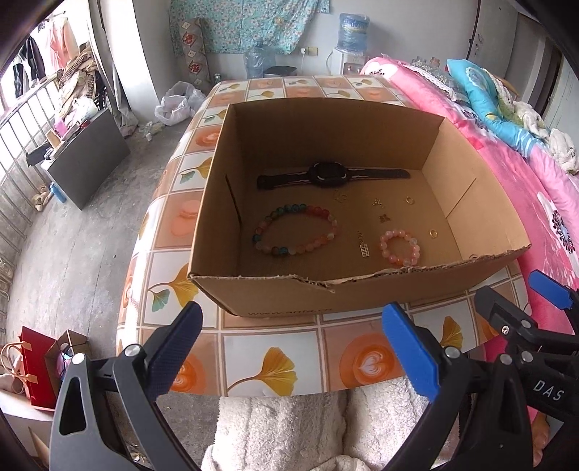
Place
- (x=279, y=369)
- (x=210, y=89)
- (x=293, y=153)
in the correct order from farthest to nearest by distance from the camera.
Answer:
(x=210, y=89), (x=293, y=153), (x=279, y=369)

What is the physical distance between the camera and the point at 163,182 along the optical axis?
1.010 ft

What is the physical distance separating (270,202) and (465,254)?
10.28 inches

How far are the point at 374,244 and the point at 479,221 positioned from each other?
0.141 metres

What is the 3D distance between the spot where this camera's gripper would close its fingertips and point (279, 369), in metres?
0.098

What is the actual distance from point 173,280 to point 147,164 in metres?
1.219

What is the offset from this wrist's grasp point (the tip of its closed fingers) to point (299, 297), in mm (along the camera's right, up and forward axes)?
(7, -1, 16)

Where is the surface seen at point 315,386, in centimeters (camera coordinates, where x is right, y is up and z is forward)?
(2.3, -13.2, 17.4)

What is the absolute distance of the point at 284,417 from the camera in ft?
0.580

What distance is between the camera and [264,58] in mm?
1362

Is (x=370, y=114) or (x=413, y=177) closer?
(x=370, y=114)

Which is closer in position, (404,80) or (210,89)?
(404,80)

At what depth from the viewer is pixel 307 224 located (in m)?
0.255

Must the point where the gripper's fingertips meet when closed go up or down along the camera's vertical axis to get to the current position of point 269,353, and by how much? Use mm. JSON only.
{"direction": "down", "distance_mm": 68}

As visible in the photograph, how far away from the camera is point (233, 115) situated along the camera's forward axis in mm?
217

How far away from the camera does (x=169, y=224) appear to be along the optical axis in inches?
10.39

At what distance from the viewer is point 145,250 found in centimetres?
24.5

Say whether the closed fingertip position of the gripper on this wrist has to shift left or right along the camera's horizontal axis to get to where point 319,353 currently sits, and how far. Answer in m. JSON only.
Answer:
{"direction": "right", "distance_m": 0.028}

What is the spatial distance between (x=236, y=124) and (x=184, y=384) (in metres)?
0.291

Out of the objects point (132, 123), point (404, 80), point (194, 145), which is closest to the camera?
point (194, 145)

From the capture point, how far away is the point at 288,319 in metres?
0.208

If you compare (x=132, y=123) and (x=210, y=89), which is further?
(x=210, y=89)

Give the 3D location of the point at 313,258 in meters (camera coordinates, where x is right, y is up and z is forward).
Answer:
(0.024, -0.015, 0.233)

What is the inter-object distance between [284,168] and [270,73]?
5.193 ft

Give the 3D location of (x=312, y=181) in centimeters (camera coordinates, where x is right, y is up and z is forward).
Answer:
(3.0, 8.0, 27.9)

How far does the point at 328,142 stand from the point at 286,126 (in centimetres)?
5.9

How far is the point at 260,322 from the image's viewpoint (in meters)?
0.206
